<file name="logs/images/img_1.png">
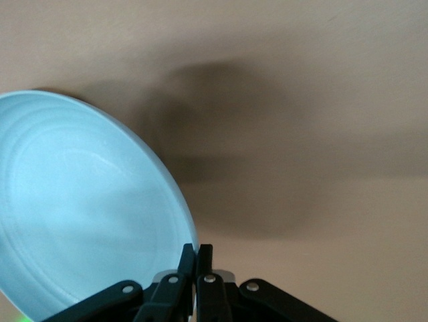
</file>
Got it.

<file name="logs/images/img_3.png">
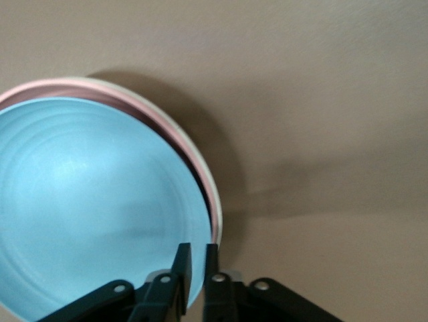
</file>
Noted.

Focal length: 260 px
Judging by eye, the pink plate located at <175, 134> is 15.7 centimeters from the camera.
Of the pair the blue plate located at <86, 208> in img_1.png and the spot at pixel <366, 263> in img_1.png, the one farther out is the spot at pixel <366, 263> in img_1.png.
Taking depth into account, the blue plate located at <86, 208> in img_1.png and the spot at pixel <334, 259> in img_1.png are 27.3 centimeters apart.
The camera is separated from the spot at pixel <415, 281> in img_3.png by 20.2 centimeters.
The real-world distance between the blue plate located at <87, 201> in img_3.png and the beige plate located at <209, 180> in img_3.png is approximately 9.6 centimeters.
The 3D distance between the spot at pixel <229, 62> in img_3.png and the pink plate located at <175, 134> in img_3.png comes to 6.1 centimeters.
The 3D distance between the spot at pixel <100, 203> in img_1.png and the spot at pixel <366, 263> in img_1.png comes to 29.1 centimeters.
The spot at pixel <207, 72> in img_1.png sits 23.9 centimeters from the camera.
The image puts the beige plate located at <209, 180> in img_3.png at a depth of 16.4 centimeters.
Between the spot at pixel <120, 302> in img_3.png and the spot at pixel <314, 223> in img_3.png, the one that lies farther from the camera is the spot at pixel <314, 223> in img_3.png.
